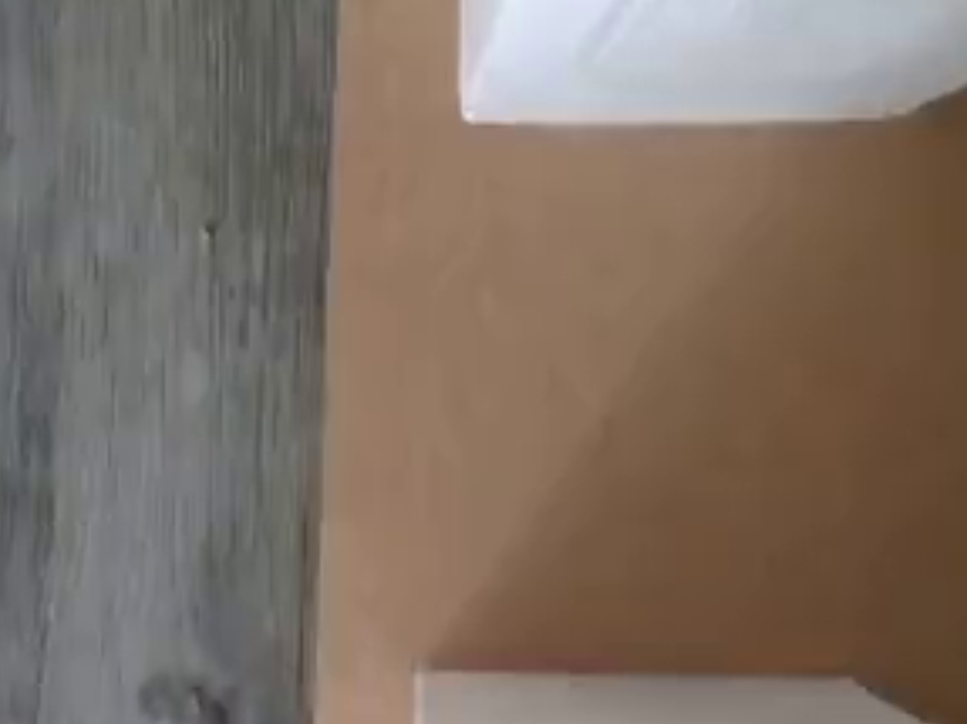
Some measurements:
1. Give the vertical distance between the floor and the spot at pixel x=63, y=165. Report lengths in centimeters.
Measured up from the floor, the spot at pixel x=63, y=165 is at 0.0 cm.
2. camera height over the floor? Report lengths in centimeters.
The camera is 37.6 cm above the floor.
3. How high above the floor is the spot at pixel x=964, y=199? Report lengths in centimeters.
The spot at pixel x=964, y=199 is 7.7 cm above the floor.
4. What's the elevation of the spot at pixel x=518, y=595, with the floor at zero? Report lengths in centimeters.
Relative to the floor, the height of the spot at pixel x=518, y=595 is 7.4 cm.
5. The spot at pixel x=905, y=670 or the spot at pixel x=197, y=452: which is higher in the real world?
The one that's higher is the spot at pixel x=905, y=670.
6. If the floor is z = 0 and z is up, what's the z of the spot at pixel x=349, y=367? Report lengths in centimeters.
Relative to the floor, the height of the spot at pixel x=349, y=367 is 7.1 cm.
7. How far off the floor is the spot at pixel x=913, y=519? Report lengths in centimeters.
The spot at pixel x=913, y=519 is 7.7 cm above the floor.
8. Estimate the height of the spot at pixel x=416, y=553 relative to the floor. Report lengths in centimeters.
The spot at pixel x=416, y=553 is 7.2 cm above the floor.
